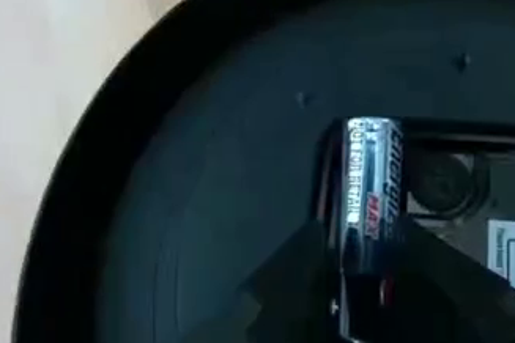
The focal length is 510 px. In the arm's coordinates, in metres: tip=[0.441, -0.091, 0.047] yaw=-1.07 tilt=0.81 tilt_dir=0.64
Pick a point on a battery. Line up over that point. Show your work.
Battery: at (366, 186)
Spot straight below the gripper: (358, 241)
Gap right in the image ≈ 0.003 m
Gap up in the image ≈ 0.006 m
Image right, in the arm's axes = (cos(yaw), sin(yaw)) = (cos(-1.07), sin(-1.07)) = (0.480, -0.877)
Image up, in the arm's axes = (-sin(yaw), cos(yaw)) = (0.877, 0.480)
Move = gap right × image right + gap up × image up = 0.003 × (0.480, -0.877) + 0.006 × (0.877, 0.480) = (0.007, 0.000) m
New position = tip + move = (0.441, -0.091) + (0.007, 0.000) = (0.448, -0.091) m
Distance to move = √(0.007² + 0.000²) = 0.007 m
Already lined up (within 0.02 m)? 0.007 < 0.02, so yes
